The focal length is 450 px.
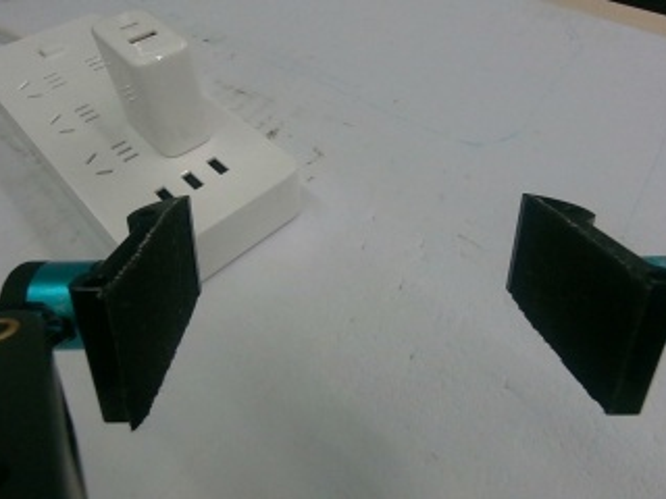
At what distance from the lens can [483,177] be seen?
249 millimetres

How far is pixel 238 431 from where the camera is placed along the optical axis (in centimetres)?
16.7

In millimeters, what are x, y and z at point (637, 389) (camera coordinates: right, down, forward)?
(53, 25, 81)

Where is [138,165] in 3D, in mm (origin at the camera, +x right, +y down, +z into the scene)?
(-92, -40, 210)

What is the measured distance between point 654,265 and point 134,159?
0.206 m

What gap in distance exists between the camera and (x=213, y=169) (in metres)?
0.208

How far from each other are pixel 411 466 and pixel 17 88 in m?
0.280

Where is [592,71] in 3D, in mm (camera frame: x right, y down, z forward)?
(176, -121, 312)

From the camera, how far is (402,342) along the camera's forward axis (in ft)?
0.623

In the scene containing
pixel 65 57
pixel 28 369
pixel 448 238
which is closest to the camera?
pixel 28 369

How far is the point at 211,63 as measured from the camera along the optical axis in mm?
317

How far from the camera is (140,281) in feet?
0.264

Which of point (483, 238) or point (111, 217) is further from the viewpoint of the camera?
point (483, 238)

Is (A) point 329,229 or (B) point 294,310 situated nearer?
(B) point 294,310

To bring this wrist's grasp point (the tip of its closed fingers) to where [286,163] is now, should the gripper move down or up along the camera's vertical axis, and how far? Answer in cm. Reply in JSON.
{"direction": "up", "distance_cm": 4.7}

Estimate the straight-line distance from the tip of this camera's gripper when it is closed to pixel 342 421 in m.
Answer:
0.081

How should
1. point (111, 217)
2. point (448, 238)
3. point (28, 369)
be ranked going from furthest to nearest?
point (448, 238) → point (111, 217) → point (28, 369)

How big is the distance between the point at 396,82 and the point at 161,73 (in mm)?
170

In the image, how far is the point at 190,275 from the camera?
0.108 metres

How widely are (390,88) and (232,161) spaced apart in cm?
13.8

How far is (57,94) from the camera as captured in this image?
245 mm

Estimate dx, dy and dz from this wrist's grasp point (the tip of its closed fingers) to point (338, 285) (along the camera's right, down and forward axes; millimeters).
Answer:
(-3, 10, 93)

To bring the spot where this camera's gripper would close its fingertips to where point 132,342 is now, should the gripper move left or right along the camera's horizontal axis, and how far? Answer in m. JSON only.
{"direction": "left", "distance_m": 0.040}

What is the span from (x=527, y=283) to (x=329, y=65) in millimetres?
254

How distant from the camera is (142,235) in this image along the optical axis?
8.6 centimetres

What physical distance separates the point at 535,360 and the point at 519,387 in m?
0.015

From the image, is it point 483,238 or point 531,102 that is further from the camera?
point 531,102
